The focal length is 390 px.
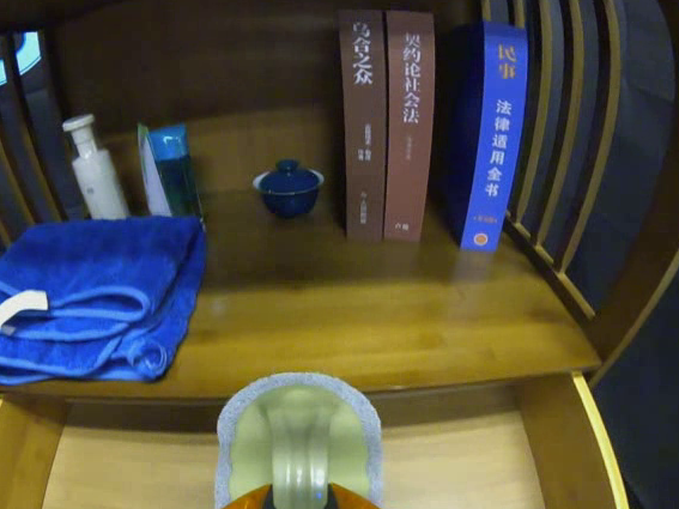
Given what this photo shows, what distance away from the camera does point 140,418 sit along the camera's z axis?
32.2cm

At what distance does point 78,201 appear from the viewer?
422 mm

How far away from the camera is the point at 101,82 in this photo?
38.0 cm

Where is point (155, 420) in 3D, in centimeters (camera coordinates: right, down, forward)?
(-18.2, 18.1, 32.1)

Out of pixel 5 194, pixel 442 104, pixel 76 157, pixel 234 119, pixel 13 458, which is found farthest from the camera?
pixel 234 119

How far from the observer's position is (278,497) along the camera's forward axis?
10.7cm

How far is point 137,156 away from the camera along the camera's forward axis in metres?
0.455

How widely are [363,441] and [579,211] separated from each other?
0.269 m

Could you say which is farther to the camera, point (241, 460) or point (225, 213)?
point (225, 213)

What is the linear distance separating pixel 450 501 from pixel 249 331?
9.38 inches

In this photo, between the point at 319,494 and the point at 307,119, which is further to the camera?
the point at 307,119

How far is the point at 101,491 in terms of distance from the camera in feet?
0.807

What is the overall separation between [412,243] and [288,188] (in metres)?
0.141

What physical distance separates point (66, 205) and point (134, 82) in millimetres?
196

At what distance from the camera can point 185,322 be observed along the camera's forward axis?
0.277 meters

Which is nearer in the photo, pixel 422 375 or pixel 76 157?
pixel 422 375

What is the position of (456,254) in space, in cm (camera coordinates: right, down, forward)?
(11.6, -0.4, 37.8)

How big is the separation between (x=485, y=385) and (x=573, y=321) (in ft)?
0.386

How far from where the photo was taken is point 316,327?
288 millimetres

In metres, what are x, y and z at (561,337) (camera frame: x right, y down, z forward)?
(0.182, 0.066, 0.276)

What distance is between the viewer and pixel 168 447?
29.8 centimetres

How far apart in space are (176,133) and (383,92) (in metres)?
0.194

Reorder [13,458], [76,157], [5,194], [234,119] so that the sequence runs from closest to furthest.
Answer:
[13,458] → [5,194] → [76,157] → [234,119]
